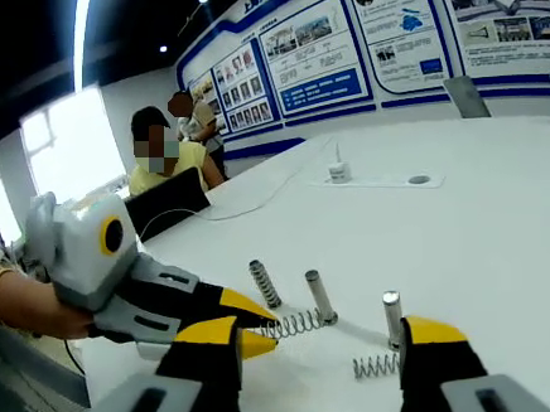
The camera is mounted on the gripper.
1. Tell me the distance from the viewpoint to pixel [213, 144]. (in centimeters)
263.0 centimeters
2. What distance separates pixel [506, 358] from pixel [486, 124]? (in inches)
31.9 inches
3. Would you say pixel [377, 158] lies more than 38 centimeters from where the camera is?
yes
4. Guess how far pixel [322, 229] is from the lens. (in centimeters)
39.7 centimeters
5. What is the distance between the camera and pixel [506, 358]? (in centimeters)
10.9 centimeters
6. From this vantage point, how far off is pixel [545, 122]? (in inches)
17.9 inches
